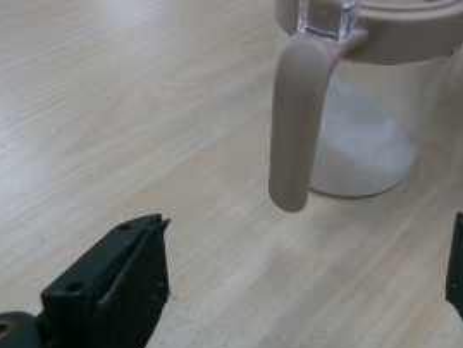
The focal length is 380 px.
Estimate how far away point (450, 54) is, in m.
0.14
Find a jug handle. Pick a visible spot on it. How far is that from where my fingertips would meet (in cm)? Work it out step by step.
Where the fingertips would meet: pixel (310, 231), depth: about 11.4 cm
Jug handle: pixel (310, 55), depth: about 11.3 cm
Forward = object depth - fingertip depth = 11.3 - 11.4 = -0.1 cm
Right of the fingertips: about 0.0 cm
Down from the fingertips: about -5.3 cm
Total distance = sqrt(forward^2 + right^2 + down^2) = sqrt((-0.1)^2 + 0.0^2 + (-5.3)^2) = 5.3 cm
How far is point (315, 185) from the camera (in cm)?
18.9
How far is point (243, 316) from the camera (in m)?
0.15
